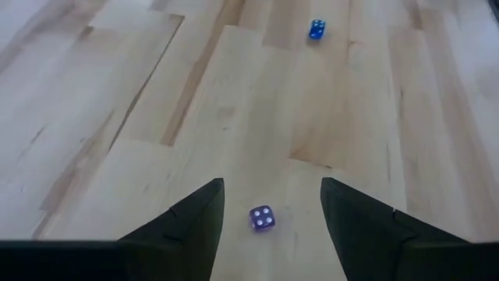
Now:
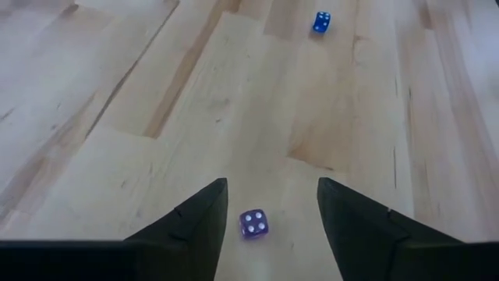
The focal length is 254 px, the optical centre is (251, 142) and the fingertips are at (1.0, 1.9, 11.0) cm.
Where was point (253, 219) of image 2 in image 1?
[261, 214]
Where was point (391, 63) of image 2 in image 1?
[384, 65]
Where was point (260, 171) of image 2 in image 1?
[265, 172]
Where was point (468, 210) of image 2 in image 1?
[457, 201]
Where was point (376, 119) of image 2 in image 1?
[370, 118]
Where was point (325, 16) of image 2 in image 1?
[320, 24]
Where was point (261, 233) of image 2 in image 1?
[269, 226]
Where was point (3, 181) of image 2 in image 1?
[43, 190]
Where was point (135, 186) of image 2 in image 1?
[155, 190]
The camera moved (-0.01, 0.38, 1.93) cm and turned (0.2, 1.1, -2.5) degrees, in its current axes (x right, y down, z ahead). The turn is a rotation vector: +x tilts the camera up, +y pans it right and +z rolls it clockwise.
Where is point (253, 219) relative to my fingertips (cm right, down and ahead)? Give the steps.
In image 1: (261, 214)
Lens distortion: small
Corrected for the turn = (261, 214) rotated by (-0.2, -1.1, 2.5) degrees = (253, 215)
Shift in y = 215 - 219 = -4 px, too small to triangulate
Depth ≈ 14.1 cm
Right of the camera = (x - centre x) · depth / focal length = (253 - 251) · 14.1 / 254 = 0.1 cm
Down from the camera = (y - centre y) · depth / focal length = (219 - 142) · 14.1 / 254 = 4.3 cm
Offset = (right, down, depth) - fingertips = (0.1, 4.3, 14.1) - (1.0, 1.9, 11.0) = (-0.9, 2.4, 3.1) cm
Would closing now pinch that exact spot? no
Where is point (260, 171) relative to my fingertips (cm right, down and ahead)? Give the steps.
In image 1: (265, 172)
Lens distortion: small
Corrected for the turn = (265, 172) rotated by (-0.2, -1.1, 2.5) degrees = (259, 173)
Shift in y = 173 - 171 = 2 px, too small to triangulate
Depth ≈ 16.6 cm
Right of the camera = (x - centre x) · depth / focal length = (260 - 251) · 16.6 / 254 = 0.6 cm
Down from the camera = (y - centre y) · depth / focal length = (171 - 142) · 16.6 / 254 = 1.9 cm
Offset = (right, down, depth) - fingertips = (0.6, 1.9, 16.6) - (1.0, 1.9, 11.0) = (-0.4, 0.0, 5.6) cm
Would closing now pinch that exact spot? no
